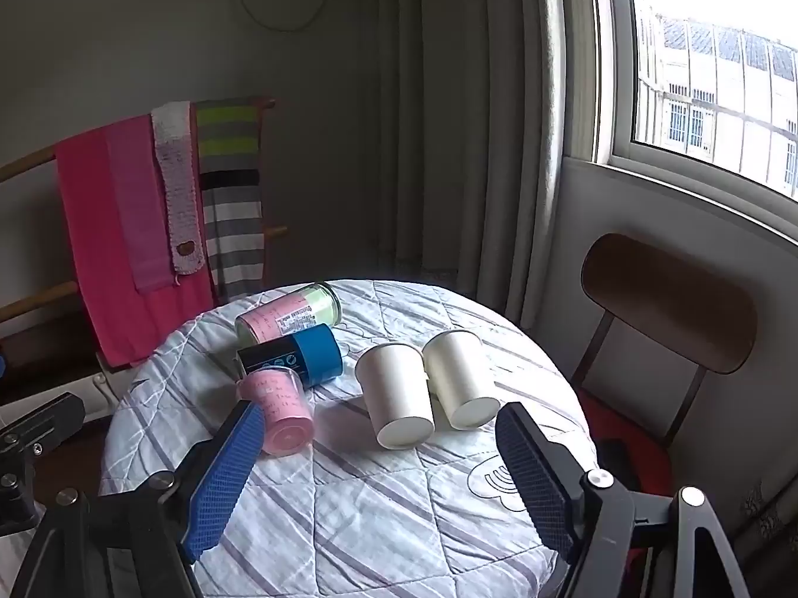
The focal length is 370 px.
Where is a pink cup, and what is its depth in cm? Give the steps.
Location: (274, 388)
Opposite edges: (260, 368), (297, 451)
Size in pixels = sqrt((297 - 260)^2 + (451 - 368)^2) = 91 px
Actual size: about 8.5 cm
Depth = focal length * actual size / size in pixels = 370 * 8.5 / 91 = 34.6 cm
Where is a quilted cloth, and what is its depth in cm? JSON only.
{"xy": [356, 551], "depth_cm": 23.1}
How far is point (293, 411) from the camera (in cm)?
30.5
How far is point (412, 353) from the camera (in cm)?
35.6
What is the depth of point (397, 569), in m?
0.22
